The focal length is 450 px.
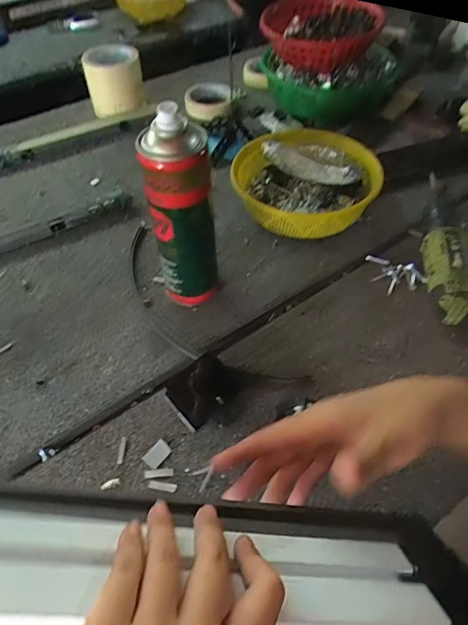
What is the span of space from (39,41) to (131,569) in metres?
1.536

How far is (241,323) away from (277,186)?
23.3 centimetres

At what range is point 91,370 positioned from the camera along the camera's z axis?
48.2cm

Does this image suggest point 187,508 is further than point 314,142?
No

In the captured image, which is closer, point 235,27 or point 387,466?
point 387,466

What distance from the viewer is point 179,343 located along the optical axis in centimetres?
49.5

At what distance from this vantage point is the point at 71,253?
597 mm

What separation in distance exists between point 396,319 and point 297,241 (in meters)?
0.161

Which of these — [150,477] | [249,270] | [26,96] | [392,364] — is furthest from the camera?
[26,96]

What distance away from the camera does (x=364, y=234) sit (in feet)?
2.022

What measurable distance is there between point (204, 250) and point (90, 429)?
0.221 m

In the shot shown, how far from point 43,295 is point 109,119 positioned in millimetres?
413

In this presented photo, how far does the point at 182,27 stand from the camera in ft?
4.569

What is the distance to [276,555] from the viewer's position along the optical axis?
260 mm

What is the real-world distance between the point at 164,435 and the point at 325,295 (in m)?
0.246

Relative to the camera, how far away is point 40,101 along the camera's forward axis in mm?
1277

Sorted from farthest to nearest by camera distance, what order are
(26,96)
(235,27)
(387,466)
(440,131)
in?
(235,27) → (26,96) → (440,131) → (387,466)

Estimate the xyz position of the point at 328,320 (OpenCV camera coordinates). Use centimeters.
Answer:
(10.8, 1.0, 51.6)

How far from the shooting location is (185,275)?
0.493 meters

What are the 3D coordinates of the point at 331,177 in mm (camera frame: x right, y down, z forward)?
(131, -181, 606)

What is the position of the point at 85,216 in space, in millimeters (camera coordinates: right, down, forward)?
(-206, -134, 624)

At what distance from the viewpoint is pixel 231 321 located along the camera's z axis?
0.522 meters

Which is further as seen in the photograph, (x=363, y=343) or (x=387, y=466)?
(x=363, y=343)
